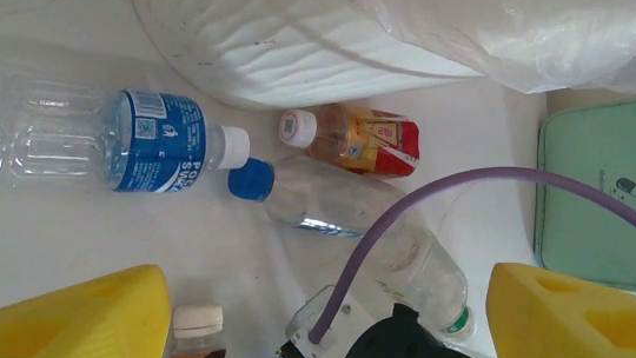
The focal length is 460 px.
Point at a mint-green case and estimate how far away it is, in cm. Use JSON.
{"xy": [631, 148], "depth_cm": 60.7}
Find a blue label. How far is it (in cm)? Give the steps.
Location: (169, 128)
Endpoints: (159, 191), (166, 95)
Size in pixels = √((166 - 159)² + (191 - 95)²) = 96 px
Physical size ≈ 5.9 cm
Depth = focal length × physical size / size in pixels = 460 × 5.9 / 96 = 28.3 cm
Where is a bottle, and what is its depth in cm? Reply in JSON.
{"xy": [359, 139], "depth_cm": 38.4}
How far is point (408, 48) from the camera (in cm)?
20.8
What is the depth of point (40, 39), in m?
0.29
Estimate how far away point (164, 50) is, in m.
0.33
